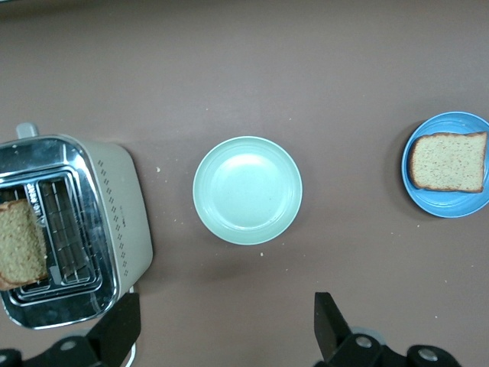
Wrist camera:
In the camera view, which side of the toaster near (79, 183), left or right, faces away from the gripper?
Left
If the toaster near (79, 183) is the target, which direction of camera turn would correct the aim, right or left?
Left
